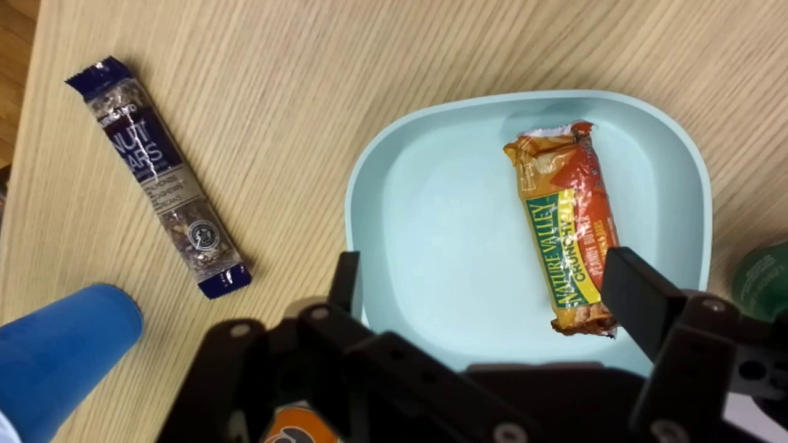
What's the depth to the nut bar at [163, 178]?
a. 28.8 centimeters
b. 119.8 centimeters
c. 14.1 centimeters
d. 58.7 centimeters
a
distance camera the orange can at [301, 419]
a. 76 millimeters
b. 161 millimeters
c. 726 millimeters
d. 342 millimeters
d
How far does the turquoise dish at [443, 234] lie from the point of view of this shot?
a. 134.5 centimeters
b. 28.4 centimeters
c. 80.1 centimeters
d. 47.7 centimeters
b
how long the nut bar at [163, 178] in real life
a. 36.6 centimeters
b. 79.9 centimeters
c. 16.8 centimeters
c
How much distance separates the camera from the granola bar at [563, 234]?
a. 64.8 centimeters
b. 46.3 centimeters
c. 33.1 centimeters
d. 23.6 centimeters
d
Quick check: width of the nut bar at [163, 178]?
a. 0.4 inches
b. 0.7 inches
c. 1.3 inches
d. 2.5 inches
c
